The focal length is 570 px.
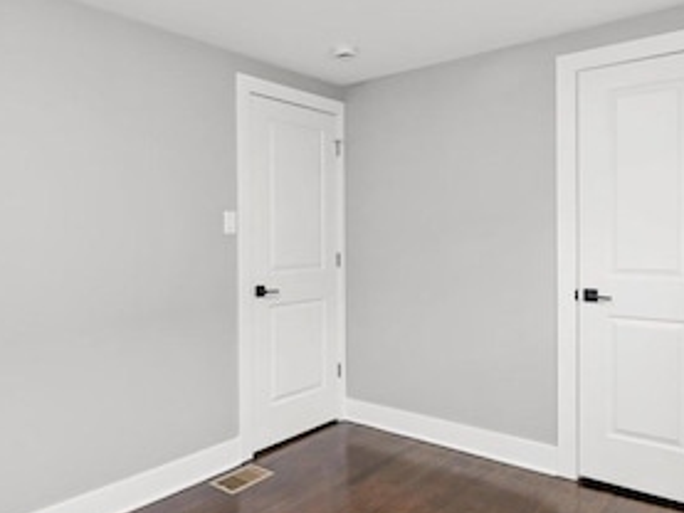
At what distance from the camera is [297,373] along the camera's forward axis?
12.4ft

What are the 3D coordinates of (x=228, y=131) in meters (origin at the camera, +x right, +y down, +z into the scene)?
(-0.65, -0.73, 3.28)

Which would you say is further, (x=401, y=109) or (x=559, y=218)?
(x=401, y=109)

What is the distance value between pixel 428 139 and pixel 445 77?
390 millimetres

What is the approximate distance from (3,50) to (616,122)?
2854mm

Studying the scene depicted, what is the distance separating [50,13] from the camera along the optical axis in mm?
2508

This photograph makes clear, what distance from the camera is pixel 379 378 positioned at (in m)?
3.92

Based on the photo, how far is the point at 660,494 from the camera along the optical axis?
281 centimetres

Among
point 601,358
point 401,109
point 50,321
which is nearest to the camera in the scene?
point 50,321

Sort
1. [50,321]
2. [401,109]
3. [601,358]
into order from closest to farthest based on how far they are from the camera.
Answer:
1. [50,321]
2. [601,358]
3. [401,109]

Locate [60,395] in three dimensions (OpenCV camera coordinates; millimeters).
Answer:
(-1255, 617, 2562)

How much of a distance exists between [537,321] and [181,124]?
7.34 ft

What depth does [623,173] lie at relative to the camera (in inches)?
113

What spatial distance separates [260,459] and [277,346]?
68 centimetres

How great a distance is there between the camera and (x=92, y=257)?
105 inches

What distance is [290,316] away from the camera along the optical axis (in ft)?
12.2

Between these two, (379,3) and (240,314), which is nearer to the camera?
(379,3)

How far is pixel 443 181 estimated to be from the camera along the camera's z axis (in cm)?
357

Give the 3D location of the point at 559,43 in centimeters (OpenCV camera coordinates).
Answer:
(118, -116, 306)

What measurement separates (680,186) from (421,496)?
6.48 feet

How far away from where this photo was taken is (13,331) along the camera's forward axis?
2408 millimetres

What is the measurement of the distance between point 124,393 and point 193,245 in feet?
2.73

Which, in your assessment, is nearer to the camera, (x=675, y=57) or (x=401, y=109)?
(x=675, y=57)
